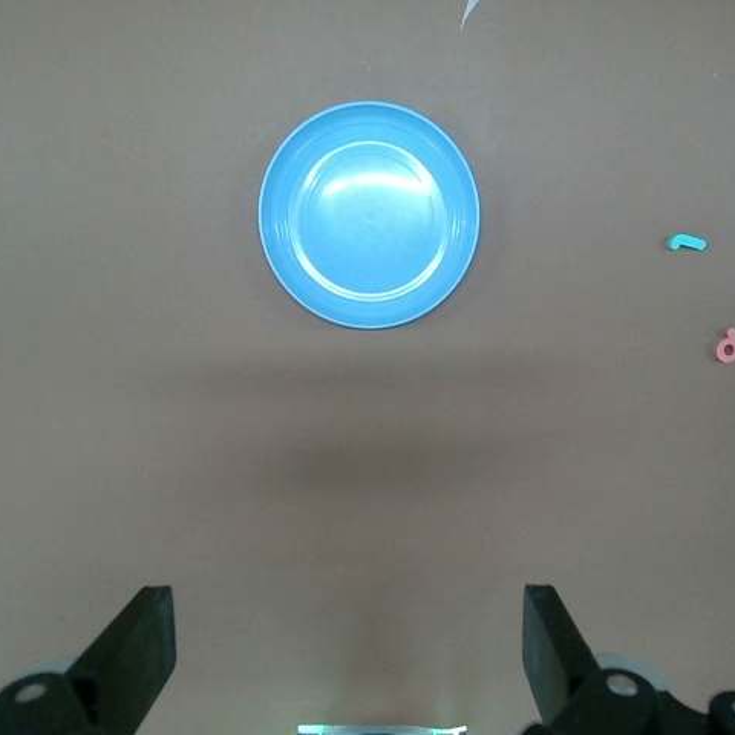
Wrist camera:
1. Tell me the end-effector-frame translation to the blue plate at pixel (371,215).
Left: 0.2 in, up: 6.9 in and forward: 15.7 in.
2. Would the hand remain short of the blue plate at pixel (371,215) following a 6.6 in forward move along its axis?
Yes.
